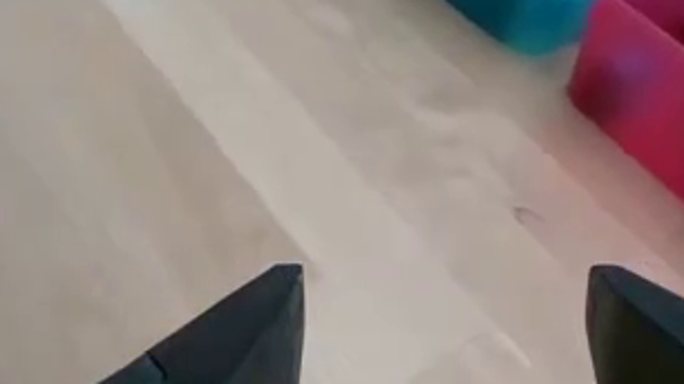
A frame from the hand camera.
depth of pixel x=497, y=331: 27.7 centimetres
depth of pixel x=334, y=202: 30.3 centimetres
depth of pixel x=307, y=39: 37.1 centimetres
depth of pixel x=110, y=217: 27.6 centimetres
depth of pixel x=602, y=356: 9.7 centimetres
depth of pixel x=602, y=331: 9.7 centimetres
